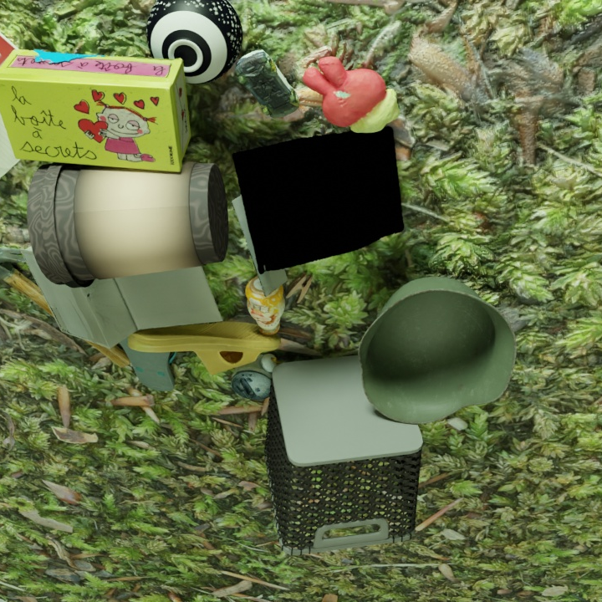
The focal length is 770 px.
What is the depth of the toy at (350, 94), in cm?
98.0
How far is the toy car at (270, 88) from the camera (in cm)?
99.1
